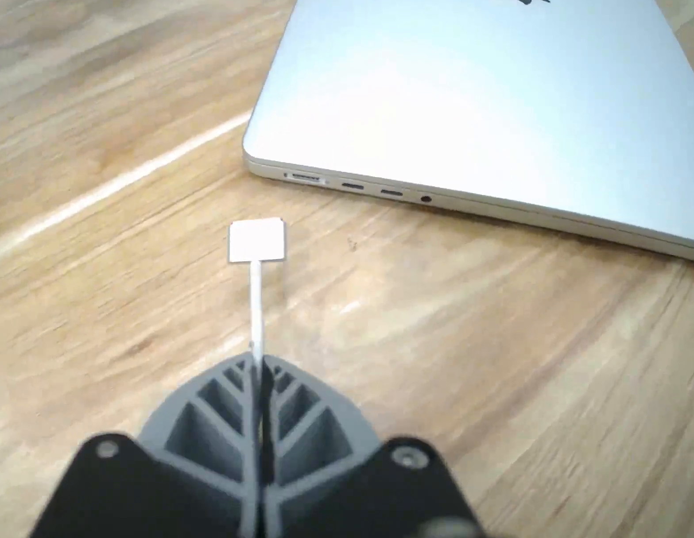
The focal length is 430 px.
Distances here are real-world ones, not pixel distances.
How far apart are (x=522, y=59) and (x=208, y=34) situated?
0.533 feet

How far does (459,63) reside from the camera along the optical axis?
0.641ft

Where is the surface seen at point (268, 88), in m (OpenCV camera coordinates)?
(-0.032, -0.078, 0.178)

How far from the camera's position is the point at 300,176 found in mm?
166

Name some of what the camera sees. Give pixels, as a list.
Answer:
- thin white charging cable (256, 307)

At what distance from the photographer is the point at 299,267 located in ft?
0.52

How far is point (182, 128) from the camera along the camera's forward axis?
0.608 feet

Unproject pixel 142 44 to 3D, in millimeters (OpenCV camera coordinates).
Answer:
(-110, -126, 213)

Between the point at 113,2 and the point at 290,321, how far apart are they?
24.0 cm

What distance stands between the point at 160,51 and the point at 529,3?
203mm

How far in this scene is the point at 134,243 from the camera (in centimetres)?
15.6

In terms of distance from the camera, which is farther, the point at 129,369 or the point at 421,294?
the point at 421,294

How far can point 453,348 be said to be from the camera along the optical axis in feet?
0.50

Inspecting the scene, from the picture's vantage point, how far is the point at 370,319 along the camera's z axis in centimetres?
15.3

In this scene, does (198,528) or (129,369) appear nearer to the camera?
(198,528)

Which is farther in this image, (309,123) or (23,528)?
(309,123)

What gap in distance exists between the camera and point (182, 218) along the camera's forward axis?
0.16m
